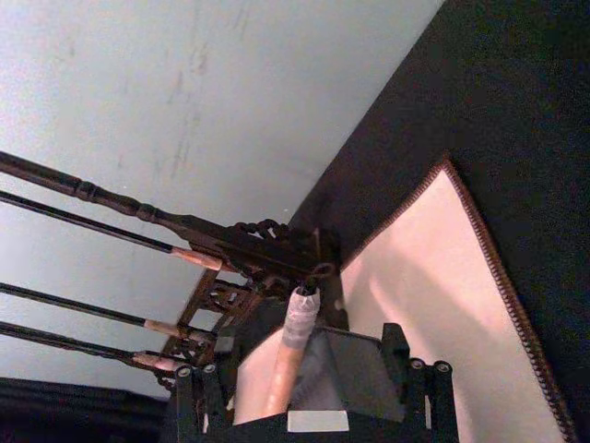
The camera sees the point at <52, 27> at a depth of 32 cm.
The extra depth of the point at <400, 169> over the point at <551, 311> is 14 cm.
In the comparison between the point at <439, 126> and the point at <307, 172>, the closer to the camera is the point at <439, 126>.
